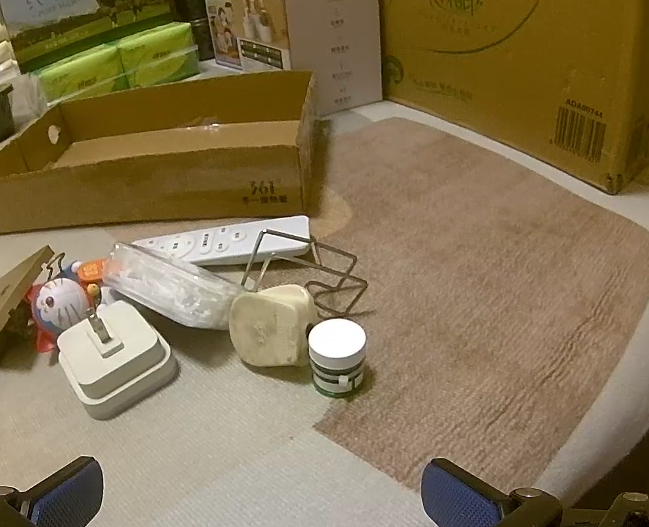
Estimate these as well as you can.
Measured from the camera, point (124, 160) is 14.9 inches away.
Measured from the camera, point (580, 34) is 15.1 inches away.
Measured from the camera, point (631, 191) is 17.6 inches away.
